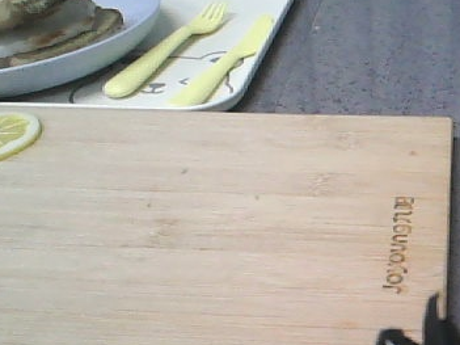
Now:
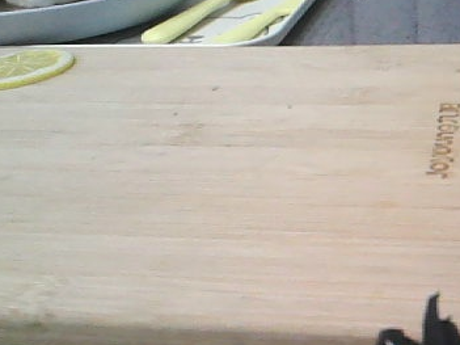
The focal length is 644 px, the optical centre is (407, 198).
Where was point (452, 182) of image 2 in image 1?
[406, 299]
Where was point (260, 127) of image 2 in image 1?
[230, 224]
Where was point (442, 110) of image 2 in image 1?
[397, 206]
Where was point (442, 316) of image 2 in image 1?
out of view
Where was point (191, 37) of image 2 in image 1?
[153, 85]
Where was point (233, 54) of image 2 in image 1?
[199, 123]
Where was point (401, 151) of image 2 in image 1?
[361, 258]
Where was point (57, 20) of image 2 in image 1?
[19, 78]
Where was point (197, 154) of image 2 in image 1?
[174, 259]
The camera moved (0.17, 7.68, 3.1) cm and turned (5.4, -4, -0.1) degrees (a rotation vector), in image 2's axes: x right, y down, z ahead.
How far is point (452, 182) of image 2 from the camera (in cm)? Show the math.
Match in image 1: (406, 299)
Lens distortion: small
Corrected for the turn = (406, 299) rotated by (-5.4, 4, 0.1) degrees = (451, 363)
Shift in y = 363 − 182 = 181 px
Pixels from centre = 363 − 198 = 165 px
Depth = (focal length × move down − pixels from centre × move ahead) ÷ shift = (644 × 7.68 − 165 × 3.1) ÷ 181 = (4945.92 − 511.5) ÷ 181 = 4434.42 ÷ 181 = 24.5 cm
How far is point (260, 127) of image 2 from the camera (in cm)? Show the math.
Match in image 1: (230, 224)
Lens distortion: small
Corrected for the turn = (230, 224) rotated by (-5.4, 4, 0.1) degrees = (276, 284)
Shift in y = 284 − 127 = 157 px
Pixels from centre = 284 − 198 = 86 px
Depth = (focal length × move down − pixels from centre × move ahead) ÷ shift = (644 × 7.68 − 86 × 3.1) ÷ 157 = (4945.92 − 266.6) ÷ 157 = 4679.32 ÷ 157 = 29.8 cm
